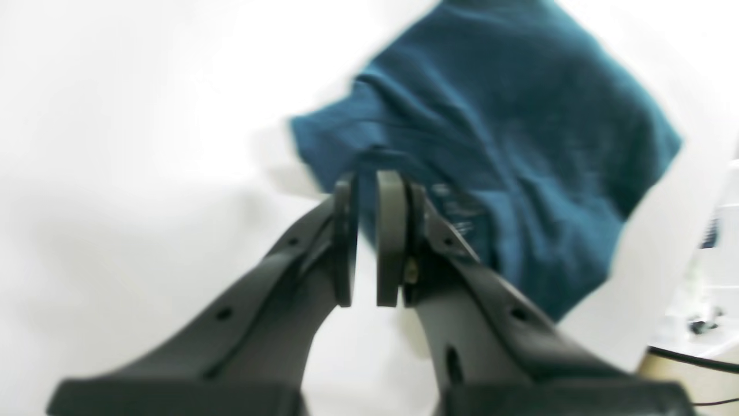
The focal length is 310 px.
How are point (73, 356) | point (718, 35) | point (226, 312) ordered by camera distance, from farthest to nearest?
point (718, 35) → point (73, 356) → point (226, 312)

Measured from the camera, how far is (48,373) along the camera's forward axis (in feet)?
0.636

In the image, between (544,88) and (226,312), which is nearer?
(226,312)

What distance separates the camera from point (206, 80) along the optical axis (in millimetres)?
223

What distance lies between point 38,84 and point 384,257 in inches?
11.21

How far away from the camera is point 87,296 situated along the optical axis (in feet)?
0.660

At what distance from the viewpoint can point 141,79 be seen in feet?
0.720

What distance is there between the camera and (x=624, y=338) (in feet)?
0.800

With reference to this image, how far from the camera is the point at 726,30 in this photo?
0.279 m

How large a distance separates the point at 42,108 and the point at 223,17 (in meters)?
0.139

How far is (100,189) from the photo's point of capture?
21.0cm

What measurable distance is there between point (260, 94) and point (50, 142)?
0.144 meters

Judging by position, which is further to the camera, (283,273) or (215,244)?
(215,244)

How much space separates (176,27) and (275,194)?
5.62 inches

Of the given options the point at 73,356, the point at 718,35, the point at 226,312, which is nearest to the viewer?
the point at 226,312

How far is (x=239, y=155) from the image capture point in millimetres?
220

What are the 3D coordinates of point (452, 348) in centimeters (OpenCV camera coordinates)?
(1.9, 3.4, 7.7)

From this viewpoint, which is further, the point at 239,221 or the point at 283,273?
the point at 239,221

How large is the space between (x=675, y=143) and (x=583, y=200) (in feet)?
0.319

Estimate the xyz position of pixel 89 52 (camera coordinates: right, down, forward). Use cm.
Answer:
(-20.3, -11.3, 21.8)

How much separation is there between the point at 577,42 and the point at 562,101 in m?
0.048

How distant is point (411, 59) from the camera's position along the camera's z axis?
23.5 centimetres

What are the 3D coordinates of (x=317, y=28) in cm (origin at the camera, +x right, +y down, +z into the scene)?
(-4.4, -13.7, 23.5)
